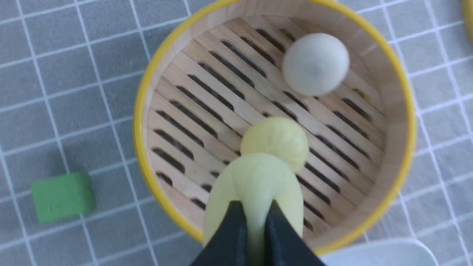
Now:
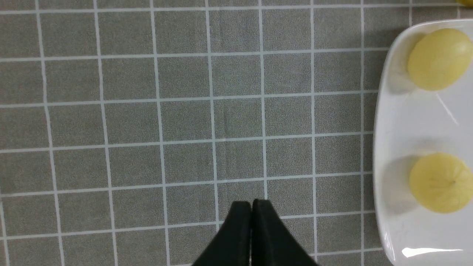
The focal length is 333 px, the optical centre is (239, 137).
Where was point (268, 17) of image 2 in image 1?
out of view
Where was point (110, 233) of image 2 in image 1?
out of view
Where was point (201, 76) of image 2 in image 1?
out of view
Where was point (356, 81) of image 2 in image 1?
out of view
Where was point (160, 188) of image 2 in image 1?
out of view
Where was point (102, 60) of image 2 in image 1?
out of view
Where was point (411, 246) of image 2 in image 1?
out of view
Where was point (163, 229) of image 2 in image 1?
out of view
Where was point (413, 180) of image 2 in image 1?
out of view
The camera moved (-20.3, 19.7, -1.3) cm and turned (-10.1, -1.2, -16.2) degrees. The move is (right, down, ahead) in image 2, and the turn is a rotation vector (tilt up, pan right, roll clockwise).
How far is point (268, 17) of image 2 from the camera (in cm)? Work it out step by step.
Same point in image 1: out of view, so can't triangulate
Estimated depth ~ 30.8 cm
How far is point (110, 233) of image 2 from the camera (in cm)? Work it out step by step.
Same point in image 1: out of view, so can't triangulate
Estimated depth ~ 31.3 cm
